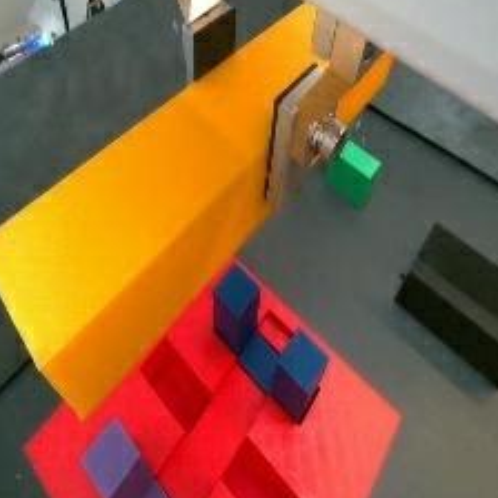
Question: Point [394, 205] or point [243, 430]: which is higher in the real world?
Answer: Point [243, 430]

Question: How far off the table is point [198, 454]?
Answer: ~43 millimeters

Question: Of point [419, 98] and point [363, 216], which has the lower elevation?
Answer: Point [363, 216]

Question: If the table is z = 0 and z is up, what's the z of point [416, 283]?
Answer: ~42 millimeters

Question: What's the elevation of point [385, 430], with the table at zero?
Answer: ~54 millimeters

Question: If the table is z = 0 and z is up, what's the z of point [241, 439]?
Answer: ~43 millimeters

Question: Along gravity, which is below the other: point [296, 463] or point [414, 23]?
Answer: Point [296, 463]

